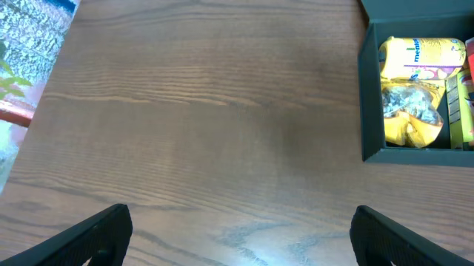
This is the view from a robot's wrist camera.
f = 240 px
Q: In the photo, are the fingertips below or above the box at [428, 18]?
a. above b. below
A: b
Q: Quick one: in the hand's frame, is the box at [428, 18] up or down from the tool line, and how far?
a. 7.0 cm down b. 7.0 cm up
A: b
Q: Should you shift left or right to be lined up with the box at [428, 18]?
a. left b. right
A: b
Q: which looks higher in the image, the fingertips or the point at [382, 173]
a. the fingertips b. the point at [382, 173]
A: b
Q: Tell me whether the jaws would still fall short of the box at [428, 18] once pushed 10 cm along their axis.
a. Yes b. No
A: a
